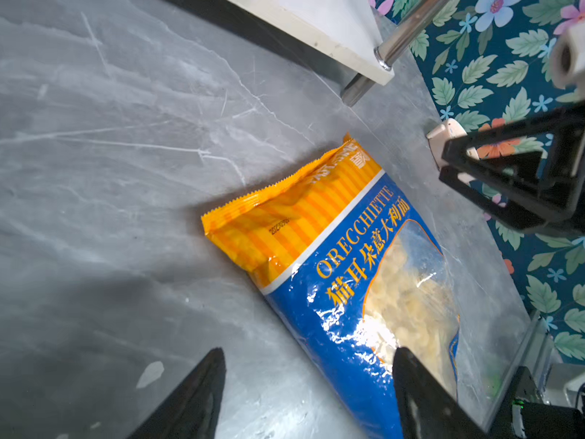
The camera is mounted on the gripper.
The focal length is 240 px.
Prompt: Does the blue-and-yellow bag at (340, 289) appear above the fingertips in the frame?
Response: yes

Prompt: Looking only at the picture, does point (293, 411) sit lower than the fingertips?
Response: yes

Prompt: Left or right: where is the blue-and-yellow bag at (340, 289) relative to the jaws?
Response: right

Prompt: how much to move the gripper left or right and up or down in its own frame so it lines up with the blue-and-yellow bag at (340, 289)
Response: right: 2.0 cm, down: 2.4 cm

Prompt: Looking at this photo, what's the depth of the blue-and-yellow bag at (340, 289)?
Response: about 16.5 cm

